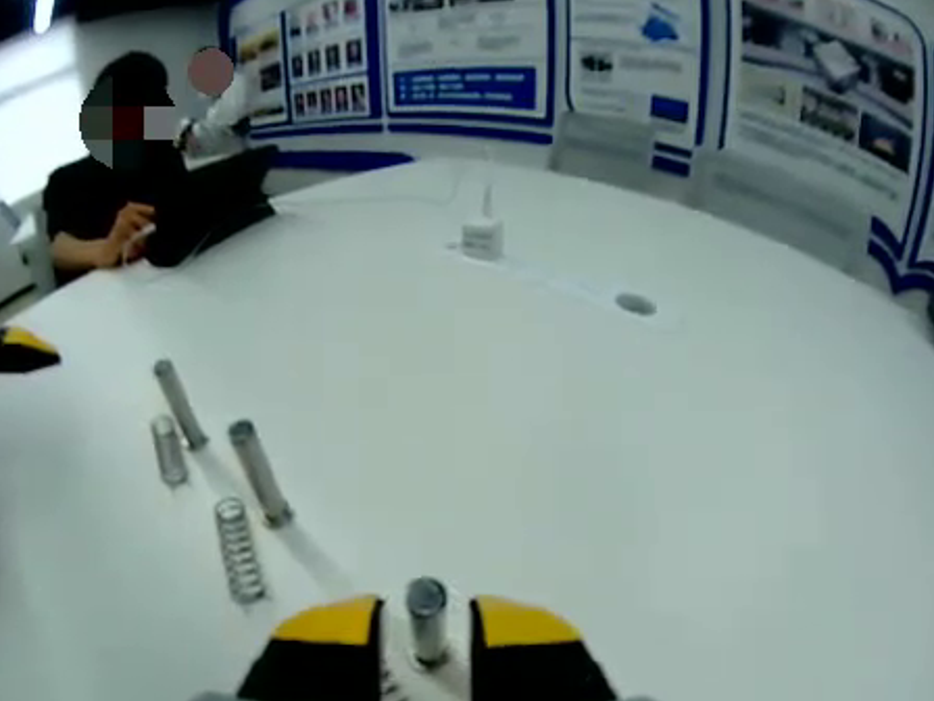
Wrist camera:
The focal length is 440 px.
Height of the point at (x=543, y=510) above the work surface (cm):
0.0
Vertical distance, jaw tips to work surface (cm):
4.1
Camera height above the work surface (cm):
16.7
